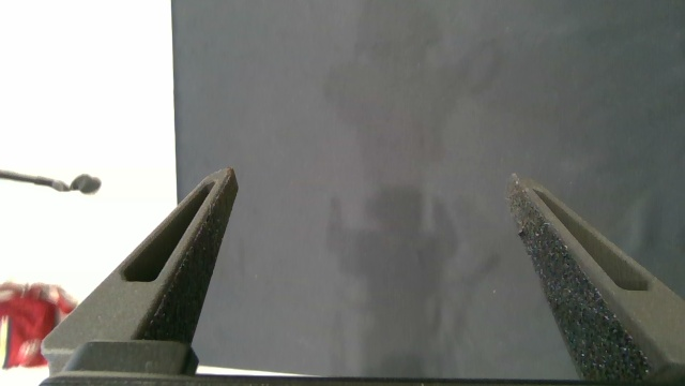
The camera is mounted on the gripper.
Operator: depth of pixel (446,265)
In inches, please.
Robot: I'd say 14.2 inches.
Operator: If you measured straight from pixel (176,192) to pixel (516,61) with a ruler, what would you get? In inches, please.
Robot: 15.6 inches
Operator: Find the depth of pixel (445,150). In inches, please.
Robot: About 14.0 inches from the camera.
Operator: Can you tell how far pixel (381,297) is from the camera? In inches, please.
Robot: About 14.7 inches.
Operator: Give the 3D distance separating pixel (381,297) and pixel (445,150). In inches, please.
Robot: I get 6.7 inches.
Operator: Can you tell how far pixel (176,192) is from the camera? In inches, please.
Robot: About 16.1 inches from the camera.
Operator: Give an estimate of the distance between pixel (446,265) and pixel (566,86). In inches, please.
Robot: Roughly 8.3 inches.
